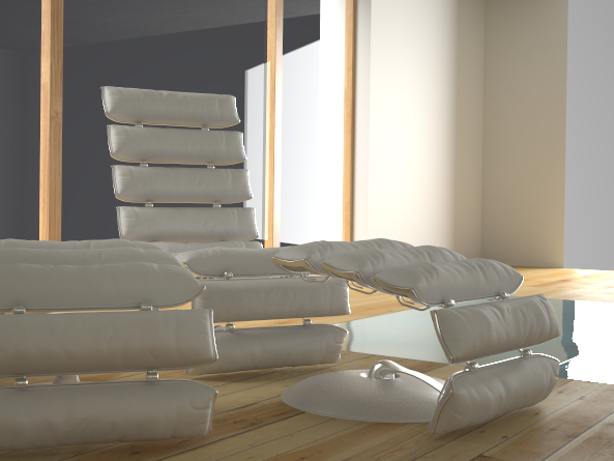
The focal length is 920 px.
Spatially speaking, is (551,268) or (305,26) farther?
(551,268)

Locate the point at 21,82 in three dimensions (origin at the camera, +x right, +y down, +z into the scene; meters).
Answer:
(-1.32, -0.68, 4.15)

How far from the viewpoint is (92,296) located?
2025 millimetres

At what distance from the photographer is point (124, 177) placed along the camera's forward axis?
3271 mm

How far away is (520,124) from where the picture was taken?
27.0ft

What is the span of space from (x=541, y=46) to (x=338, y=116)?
8.24ft

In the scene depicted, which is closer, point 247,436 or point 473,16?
point 247,436

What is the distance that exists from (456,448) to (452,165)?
5.95 metres

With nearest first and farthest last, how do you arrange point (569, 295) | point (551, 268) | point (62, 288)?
point (62, 288), point (569, 295), point (551, 268)

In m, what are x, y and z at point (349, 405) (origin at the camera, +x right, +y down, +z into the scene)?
(0.11, 0.44, 2.36)

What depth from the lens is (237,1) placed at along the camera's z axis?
18.1ft

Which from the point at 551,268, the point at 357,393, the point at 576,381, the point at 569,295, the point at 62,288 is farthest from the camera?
the point at 551,268

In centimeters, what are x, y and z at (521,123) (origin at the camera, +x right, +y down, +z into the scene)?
(188, -94, 822)

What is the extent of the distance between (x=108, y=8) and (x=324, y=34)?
212 centimetres

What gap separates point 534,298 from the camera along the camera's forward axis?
2470mm

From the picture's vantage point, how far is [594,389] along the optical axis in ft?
9.20

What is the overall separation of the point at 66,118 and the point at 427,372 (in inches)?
91.1

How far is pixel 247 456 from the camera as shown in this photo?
196 centimetres

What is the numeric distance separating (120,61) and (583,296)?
3.03 metres

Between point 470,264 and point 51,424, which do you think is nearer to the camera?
point 51,424

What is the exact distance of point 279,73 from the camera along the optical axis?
231 inches

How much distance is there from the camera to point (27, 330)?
6.10 feet

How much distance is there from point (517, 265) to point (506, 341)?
20.1ft
